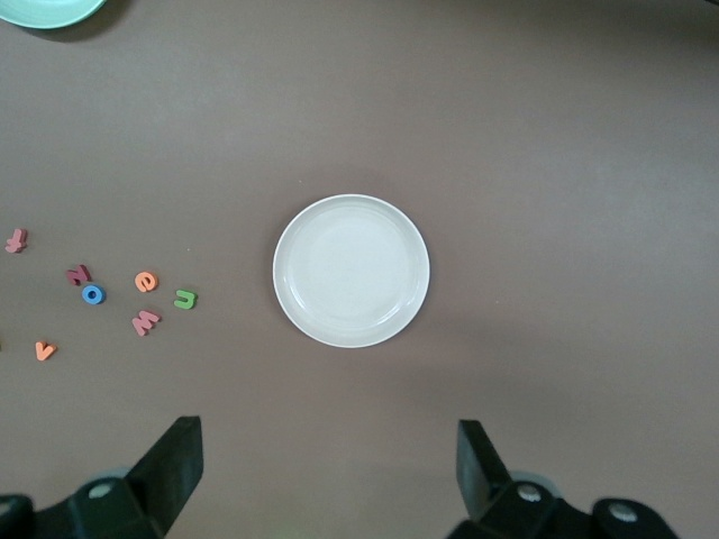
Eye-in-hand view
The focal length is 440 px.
Which is closer: the spot at pixel (603, 64), the spot at pixel (247, 458)? Answer in JSON.
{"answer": "spot at pixel (603, 64)"}
How far does the camera sit from the spot at pixel (688, 140)? [centimeters] A rough figure will do. Answer in JSON.
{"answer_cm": 56}
Give the depth of the beige plate near (351, 271) relative to the camera. [centimeters] A rough figure will do. Answer in JSON.
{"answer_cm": 57}
The beige plate near (351, 271) from the spot at pixel (317, 224), distance? [centimeters] A rough figure will do. Answer in JSON.
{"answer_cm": 8}
So how far away from us is the spot at pixel (362, 462) in this picture? [centimeters] A rough figure will do. Answer in JSON.
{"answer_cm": 63}
the depth at the spot at pixel (648, 428)? [centimeters] A rough figure will do. Answer in JSON.
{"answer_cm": 63}
Between the spot at pixel (698, 340) and the spot at pixel (688, 140), how far is it? [centimeters] A rough figure will do. Answer in JSON.
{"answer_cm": 28}
